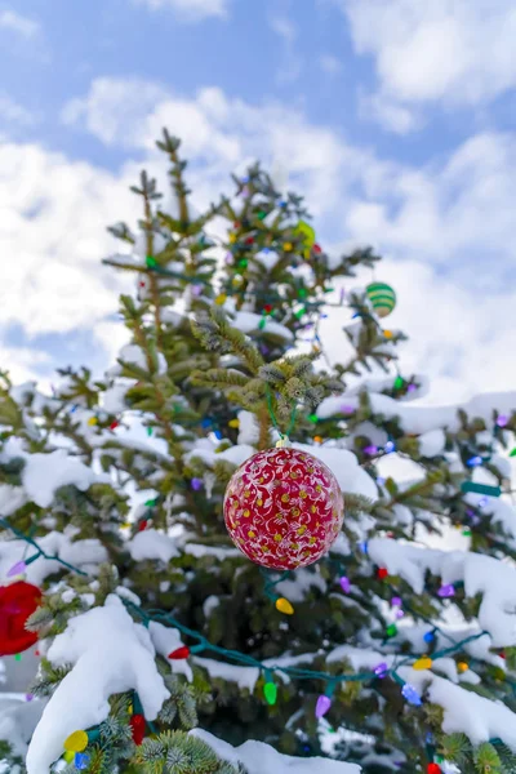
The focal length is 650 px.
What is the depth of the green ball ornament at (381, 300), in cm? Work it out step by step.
Opposite edges: (381, 281), (381, 318)
True size ≈ 7.8 cm
Apparent size = 318 - 281 = 37 px
Distance = focal length · true size / apparent size = 650 · 7.8 / 37 = 137.0 cm
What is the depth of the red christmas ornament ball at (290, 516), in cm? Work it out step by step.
Opposite edges: (283, 446), (283, 570)
True size ≈ 12.4 cm
Apparent size = 570 - 446 = 124 px
Distance = focal length · true size / apparent size = 650 · 12.4 / 124 = 65.0 cm
